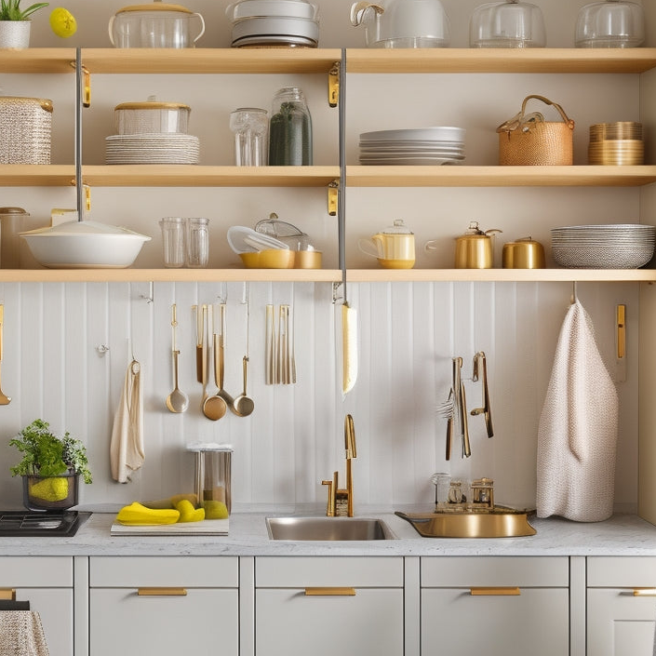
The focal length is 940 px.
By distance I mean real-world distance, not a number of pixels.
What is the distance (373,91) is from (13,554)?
5.83ft

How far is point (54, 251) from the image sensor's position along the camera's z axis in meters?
2.71

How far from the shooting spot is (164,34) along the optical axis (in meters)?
2.83

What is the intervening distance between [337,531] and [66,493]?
0.84 m

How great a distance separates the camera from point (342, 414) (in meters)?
3.08

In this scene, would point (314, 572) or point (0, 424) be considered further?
point (0, 424)

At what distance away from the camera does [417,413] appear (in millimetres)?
3083

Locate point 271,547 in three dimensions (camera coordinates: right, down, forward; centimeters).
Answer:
(-15, 60, 258)

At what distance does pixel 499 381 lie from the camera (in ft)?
10.1

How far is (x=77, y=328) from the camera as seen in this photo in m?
3.05

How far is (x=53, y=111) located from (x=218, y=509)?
137 cm

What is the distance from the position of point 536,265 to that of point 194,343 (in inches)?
44.1

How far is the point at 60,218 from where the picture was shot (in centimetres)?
290

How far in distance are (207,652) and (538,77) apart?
2040 millimetres

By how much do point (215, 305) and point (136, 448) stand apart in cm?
52

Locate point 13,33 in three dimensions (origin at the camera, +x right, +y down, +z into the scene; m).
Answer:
(-0.93, -0.88, 2.80)

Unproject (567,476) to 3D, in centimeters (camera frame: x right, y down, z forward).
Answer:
(75, 46, 293)

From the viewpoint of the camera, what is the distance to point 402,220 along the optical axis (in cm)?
300

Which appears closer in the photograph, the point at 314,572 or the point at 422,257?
the point at 314,572

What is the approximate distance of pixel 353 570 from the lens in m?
2.58

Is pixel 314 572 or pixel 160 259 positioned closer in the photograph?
pixel 314 572
